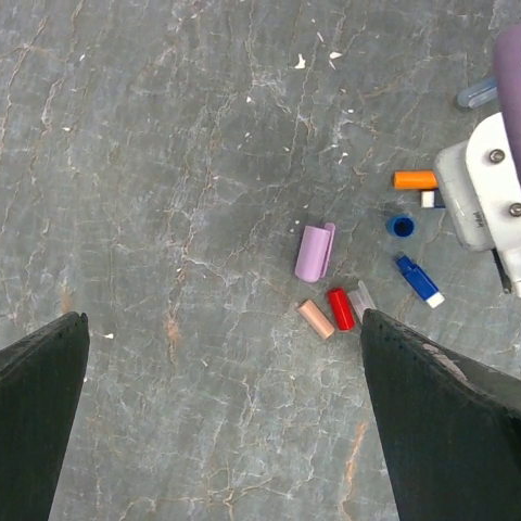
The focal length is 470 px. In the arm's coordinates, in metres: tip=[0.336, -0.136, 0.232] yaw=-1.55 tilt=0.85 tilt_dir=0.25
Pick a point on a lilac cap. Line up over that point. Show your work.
Lilac cap: at (312, 263)
Where the gripper would land: (295, 269)
Gap right in the image ≈ 0.013 m
Gap up in the image ≈ 0.006 m
Image right, in the arm's axes = (cos(yaw), sin(yaw)) = (cos(-1.55), sin(-1.55)) = (0.021, -1.000)
Image up, in the arm's axes = (-sin(yaw), cos(yaw)) = (1.000, 0.021)
Move = gap right · image right + gap up · image up = 0.013 · (0.021, -1.000) + 0.006 · (1.000, 0.021) = (0.006, -0.013) m
Target = tip + move = (0.336, -0.136) + (0.006, -0.013) = (0.342, -0.149) m
Length of the move = √(0.006² + (-0.013)²) = 0.014 m
Lined up already (within 0.02 m)? 0.014 < 0.02, so yes
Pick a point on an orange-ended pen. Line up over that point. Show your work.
Orange-ended pen: at (411, 179)
Where the gripper would land: (295, 269)
Gap right in the image ≈ 0.081 m
Gap up in the image ≈ 0.064 m
Image right, in the arm's axes = (cos(yaw), sin(yaw)) = (cos(-1.55), sin(-1.55)) = (0.021, -1.000)
Image up, in the arm's axes = (-sin(yaw), cos(yaw)) = (1.000, 0.021)
Move = gap right · image right + gap up · image up = 0.081 · (0.021, -1.000) + 0.064 · (1.000, 0.021) = (0.066, -0.080) m
Target = tip + move = (0.336, -0.136) + (0.066, -0.080) = (0.402, -0.216) m
Length of the move = √(0.066² + (-0.080)²) = 0.104 m
Lined up already (within 0.02 m)? 0.104 ≥ 0.02, so no
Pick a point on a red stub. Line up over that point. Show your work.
Red stub: at (338, 297)
Where the gripper would land: (295, 269)
Gap right in the image ≈ 0.031 m
Gap up in the image ≈ -0.022 m
Image right, in the arm's axes = (cos(yaw), sin(yaw)) = (cos(-1.55), sin(-1.55)) = (0.021, -1.000)
Image up, in the arm's axes = (-sin(yaw), cos(yaw)) = (1.000, 0.021)
Move = gap right · image right + gap up · image up = 0.031 · (0.021, -1.000) + (-0.022) · (1.000, 0.021) = (-0.021, -0.031) m
Target = tip + move = (0.336, -0.136) + (-0.021, -0.031) = (0.315, -0.167) m
Length of the move = √((-0.021)² + (-0.031)²) = 0.037 m
Lined up already (within 0.02 m)? 0.037 ≥ 0.02, so no
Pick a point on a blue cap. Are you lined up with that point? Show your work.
Blue cap: at (421, 282)
Where the gripper would land: (295, 269)
Gap right in the image ≈ 0.089 m
Gap up in the image ≈ -0.009 m
Image right, in the arm's axes = (cos(yaw), sin(yaw)) = (cos(-1.55), sin(-1.55)) = (0.021, -1.000)
Image up, in the arm's axes = (-sin(yaw), cos(yaw)) = (1.000, 0.021)
Move = gap right · image right + gap up · image up = 0.089 · (0.021, -1.000) + (-0.009) · (1.000, 0.021) = (-0.007, -0.089) m
Target = tip + move = (0.336, -0.136) + (-0.007, -0.089) = (0.329, -0.225) m
Length of the move = √((-0.007)² + (-0.089)²) = 0.089 m
Lined up (within 0.02 m)? 0.089 ≥ 0.02, so no
